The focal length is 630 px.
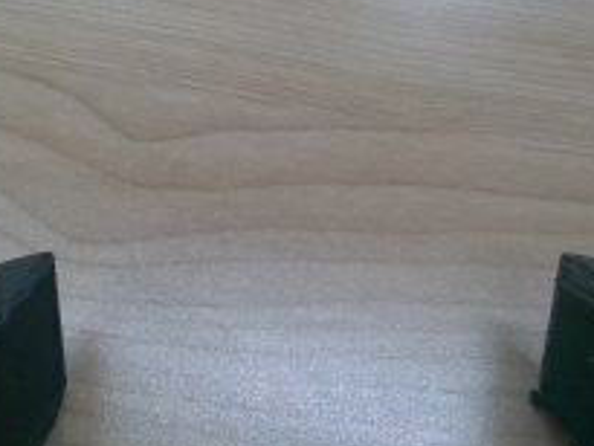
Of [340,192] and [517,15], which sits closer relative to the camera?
[340,192]

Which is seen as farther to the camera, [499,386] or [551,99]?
[551,99]

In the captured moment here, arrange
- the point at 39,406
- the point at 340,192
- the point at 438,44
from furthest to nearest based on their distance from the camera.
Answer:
the point at 438,44 → the point at 340,192 → the point at 39,406

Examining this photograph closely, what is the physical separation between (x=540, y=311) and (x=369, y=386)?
0.034m

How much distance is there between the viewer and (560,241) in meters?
0.120

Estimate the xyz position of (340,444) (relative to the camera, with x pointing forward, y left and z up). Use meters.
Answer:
(0.098, -0.007, -0.035)

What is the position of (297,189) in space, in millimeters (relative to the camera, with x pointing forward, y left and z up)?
(122, 0, 6)

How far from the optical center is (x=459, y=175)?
0.415 feet

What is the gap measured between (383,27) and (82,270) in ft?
0.284

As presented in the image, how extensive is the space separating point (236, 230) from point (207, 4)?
6.2 cm

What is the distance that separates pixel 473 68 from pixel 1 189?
102mm

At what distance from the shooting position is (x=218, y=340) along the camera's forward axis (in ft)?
0.345

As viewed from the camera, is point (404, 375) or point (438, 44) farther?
point (438, 44)

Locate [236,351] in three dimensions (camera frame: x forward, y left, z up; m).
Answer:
(0.104, 0.010, -0.022)

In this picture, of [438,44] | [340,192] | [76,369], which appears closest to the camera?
[76,369]

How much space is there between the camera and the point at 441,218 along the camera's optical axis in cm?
12.1

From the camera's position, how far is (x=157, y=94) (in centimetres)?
13.2

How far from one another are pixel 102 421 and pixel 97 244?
33 millimetres

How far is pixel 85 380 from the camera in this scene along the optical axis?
3.92 inches

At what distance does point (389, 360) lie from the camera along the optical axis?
0.105 metres

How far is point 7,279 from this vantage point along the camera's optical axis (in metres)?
0.079

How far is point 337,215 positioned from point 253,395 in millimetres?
38

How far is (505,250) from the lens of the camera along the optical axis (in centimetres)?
11.8
